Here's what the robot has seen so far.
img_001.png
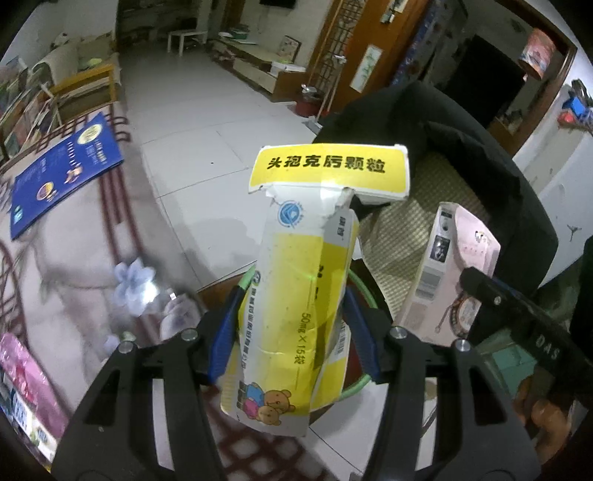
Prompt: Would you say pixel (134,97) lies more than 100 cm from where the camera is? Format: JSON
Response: {"result": true}

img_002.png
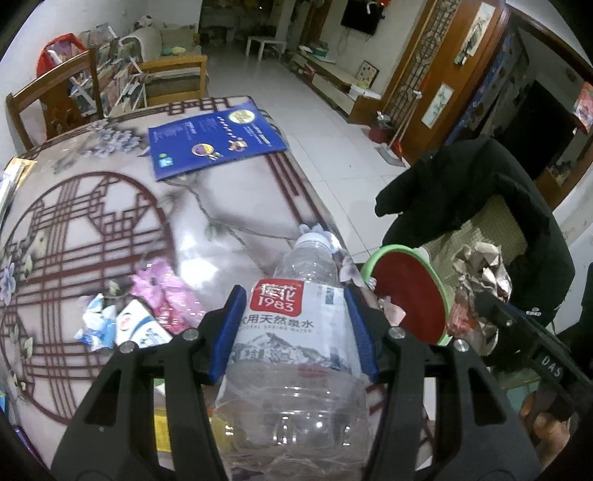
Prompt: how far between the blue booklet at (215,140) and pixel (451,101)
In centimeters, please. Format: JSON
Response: {"result_cm": 213.0}

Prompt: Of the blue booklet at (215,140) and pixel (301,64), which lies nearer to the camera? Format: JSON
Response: {"result": "blue booklet at (215,140)"}

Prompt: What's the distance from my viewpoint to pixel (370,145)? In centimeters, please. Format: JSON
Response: {"result_cm": 208.0}

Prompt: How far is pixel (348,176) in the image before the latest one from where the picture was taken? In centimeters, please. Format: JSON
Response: {"result_cm": 8.8}

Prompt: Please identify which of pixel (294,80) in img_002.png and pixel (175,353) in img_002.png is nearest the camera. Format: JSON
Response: {"result": "pixel (175,353) in img_002.png"}

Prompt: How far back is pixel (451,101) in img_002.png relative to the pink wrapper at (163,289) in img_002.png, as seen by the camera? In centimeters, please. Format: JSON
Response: {"result_cm": 122.4}

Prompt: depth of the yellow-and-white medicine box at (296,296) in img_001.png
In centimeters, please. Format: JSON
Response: {"result_cm": 8.2}

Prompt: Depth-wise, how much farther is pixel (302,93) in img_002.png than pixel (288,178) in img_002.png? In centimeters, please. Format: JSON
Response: {"result_cm": 212.1}

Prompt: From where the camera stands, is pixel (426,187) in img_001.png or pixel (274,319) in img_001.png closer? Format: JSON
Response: {"result": "pixel (274,319) in img_001.png"}

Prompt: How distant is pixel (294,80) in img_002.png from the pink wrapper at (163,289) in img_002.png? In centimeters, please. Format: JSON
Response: {"result_cm": 342.4}

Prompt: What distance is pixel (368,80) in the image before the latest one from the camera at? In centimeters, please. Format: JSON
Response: {"result_cm": 160.1}

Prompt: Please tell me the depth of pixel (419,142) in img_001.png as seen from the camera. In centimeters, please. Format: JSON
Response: {"result_cm": 29.9}

